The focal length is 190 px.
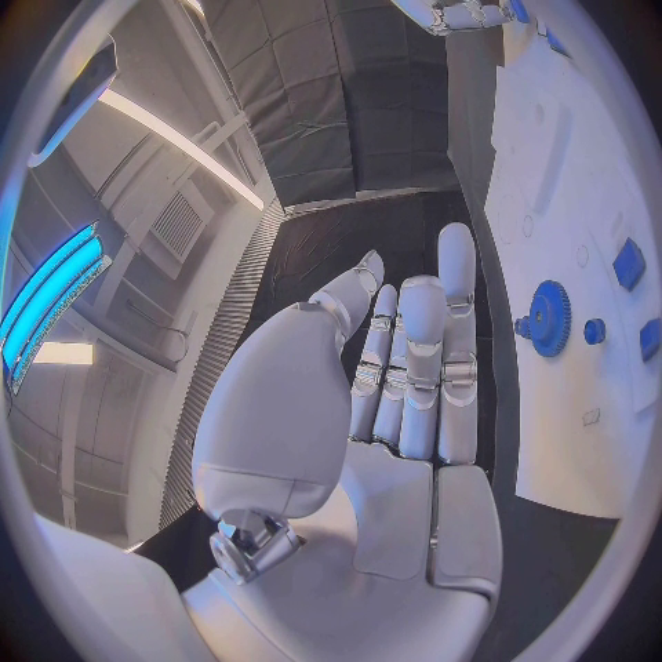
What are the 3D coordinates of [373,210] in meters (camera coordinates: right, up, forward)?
(0.248, 0.639, 1.109)

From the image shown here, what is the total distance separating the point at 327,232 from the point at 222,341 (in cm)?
96.8

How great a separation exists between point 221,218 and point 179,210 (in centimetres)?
68.0

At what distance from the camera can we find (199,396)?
112.6 centimetres

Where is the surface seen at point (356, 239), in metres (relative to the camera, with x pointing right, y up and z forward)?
(0.130, 0.450, 1.067)

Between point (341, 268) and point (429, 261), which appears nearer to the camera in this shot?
point (429, 261)

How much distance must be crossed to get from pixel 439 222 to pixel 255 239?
1507 mm

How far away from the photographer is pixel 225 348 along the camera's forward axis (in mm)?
1191

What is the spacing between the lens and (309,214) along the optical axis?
4.459 ft

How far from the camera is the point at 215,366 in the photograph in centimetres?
116.7

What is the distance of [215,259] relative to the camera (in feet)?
5.68

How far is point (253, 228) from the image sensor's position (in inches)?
66.86

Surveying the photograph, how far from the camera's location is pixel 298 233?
1.31 metres

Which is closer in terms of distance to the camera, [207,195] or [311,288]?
[311,288]

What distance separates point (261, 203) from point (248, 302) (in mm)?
1129

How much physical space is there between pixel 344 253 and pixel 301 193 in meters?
0.59

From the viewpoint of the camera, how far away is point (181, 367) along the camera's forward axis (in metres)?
1.32

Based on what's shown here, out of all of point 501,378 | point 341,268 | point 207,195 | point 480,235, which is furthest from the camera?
point 207,195

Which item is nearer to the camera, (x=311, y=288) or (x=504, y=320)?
(x=504, y=320)

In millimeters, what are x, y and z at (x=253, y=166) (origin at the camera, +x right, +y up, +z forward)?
(-1213, 1986, 2224)

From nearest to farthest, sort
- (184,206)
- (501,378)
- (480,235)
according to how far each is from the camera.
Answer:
(501,378)
(480,235)
(184,206)

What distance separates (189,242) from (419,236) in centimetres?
219.4

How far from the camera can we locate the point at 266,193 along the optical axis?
1.93 meters
